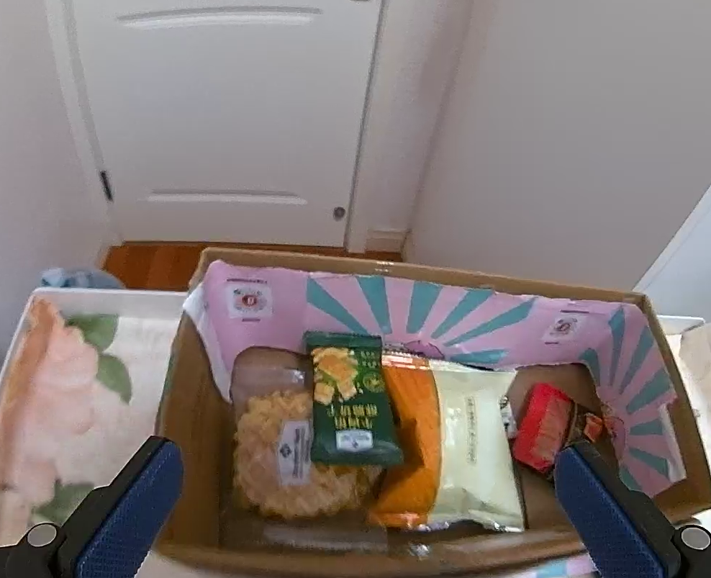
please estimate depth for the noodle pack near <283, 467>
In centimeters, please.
24.6cm
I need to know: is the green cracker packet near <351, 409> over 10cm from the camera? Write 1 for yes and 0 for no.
1
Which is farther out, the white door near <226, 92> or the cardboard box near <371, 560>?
the white door
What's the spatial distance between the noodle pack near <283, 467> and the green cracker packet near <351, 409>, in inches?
2.1in
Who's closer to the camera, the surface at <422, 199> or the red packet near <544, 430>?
the red packet near <544, 430>
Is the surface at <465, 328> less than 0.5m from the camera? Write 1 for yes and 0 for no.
1
